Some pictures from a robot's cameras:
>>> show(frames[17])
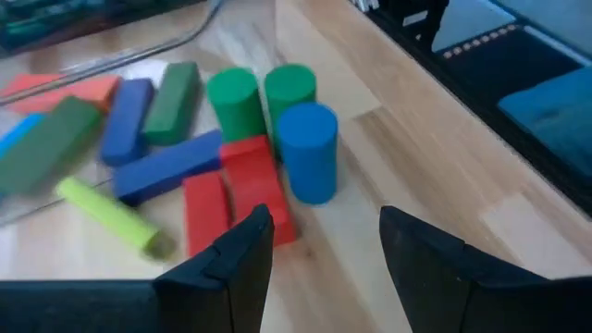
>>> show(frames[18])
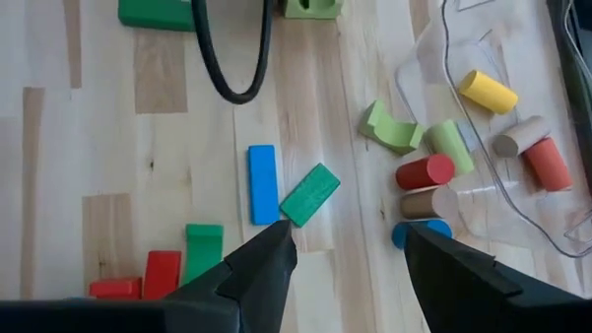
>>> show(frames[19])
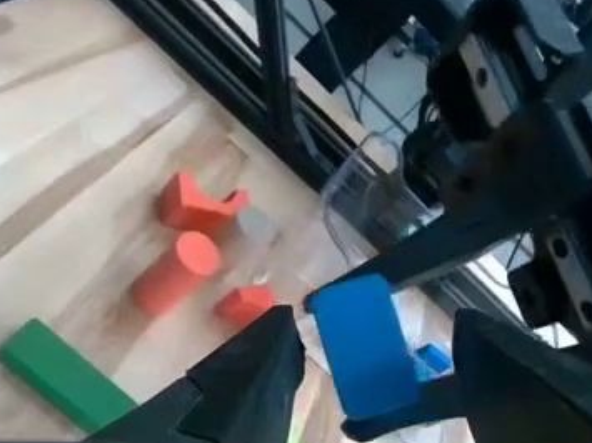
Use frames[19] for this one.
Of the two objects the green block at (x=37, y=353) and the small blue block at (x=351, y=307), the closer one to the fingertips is the small blue block.
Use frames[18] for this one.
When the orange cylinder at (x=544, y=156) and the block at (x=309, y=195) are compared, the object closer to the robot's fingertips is the block.
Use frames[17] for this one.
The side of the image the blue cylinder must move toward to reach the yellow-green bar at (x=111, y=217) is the left.
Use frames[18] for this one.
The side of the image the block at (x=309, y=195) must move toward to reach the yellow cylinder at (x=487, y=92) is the right.
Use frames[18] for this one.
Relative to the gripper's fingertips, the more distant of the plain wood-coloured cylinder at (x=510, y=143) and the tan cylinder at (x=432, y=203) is the plain wood-coloured cylinder.
